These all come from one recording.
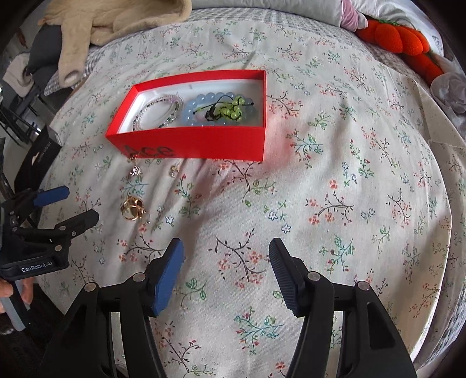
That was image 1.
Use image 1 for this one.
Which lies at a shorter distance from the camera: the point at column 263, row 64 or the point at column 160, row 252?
The point at column 160, row 252.
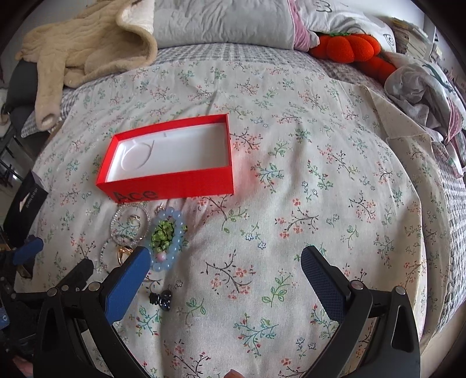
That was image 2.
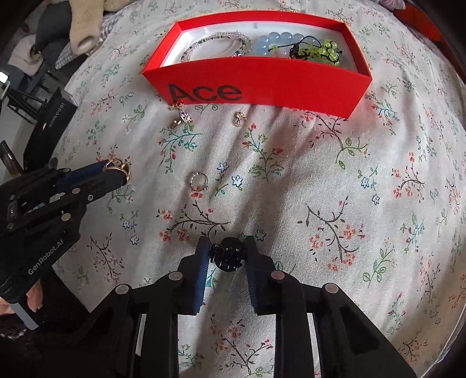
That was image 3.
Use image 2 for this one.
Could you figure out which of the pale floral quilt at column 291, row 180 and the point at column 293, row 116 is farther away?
The point at column 293, row 116.
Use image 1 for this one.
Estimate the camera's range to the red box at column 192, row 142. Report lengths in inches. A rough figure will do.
7 inches.
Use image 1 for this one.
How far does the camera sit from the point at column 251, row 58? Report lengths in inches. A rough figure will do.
11 inches.
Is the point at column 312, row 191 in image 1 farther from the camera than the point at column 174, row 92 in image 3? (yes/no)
Yes.
